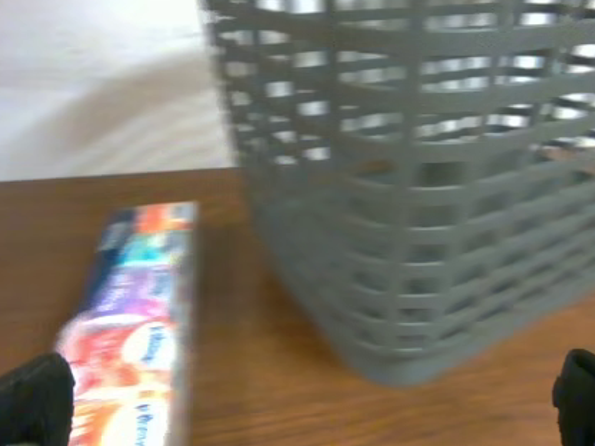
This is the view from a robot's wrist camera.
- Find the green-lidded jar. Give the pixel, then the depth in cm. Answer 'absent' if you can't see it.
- absent
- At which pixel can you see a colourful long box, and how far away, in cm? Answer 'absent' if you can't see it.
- x=130, y=335, 28cm
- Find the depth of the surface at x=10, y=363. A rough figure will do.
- The surface at x=10, y=363 sits about 34cm away.
